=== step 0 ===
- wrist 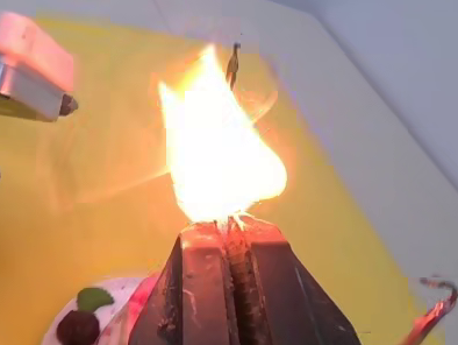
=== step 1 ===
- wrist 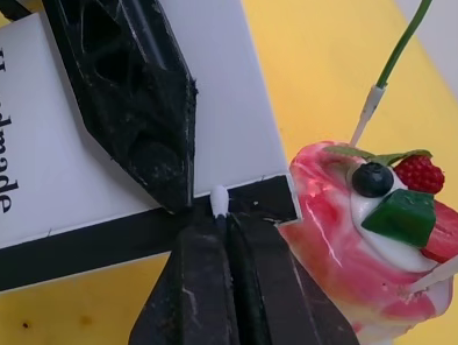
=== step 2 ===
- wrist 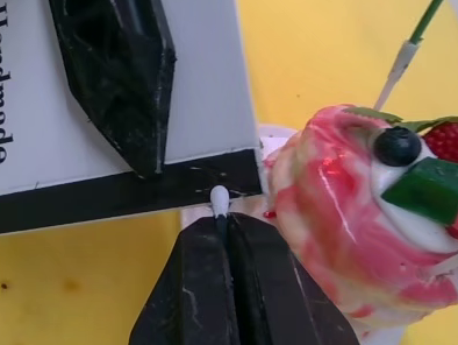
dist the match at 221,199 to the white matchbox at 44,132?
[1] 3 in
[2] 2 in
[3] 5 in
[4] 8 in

2

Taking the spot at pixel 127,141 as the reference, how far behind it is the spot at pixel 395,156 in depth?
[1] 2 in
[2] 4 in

1

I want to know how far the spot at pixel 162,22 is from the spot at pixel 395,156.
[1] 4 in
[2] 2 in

1

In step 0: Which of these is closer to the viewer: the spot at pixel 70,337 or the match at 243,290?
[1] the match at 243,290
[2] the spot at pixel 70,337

1

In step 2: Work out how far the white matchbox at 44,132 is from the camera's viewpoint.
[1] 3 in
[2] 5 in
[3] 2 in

2

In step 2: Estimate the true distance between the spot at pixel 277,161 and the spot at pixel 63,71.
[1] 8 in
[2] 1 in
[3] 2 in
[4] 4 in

4

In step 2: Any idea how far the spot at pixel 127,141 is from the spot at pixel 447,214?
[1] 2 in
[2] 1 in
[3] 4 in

3

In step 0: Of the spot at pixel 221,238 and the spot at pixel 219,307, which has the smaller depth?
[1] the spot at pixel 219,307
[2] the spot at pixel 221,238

1

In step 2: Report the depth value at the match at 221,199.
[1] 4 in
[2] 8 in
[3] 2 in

1

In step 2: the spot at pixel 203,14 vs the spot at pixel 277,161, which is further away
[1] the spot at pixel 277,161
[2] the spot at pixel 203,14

1

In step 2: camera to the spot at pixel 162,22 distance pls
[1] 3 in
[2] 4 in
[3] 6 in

2

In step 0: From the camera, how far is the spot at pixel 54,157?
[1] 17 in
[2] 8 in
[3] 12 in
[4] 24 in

3

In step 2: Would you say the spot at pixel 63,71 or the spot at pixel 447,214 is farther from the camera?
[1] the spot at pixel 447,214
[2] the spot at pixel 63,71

1

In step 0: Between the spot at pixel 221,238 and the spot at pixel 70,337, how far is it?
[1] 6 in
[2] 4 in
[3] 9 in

1

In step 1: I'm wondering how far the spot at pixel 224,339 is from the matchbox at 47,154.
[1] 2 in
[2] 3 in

2

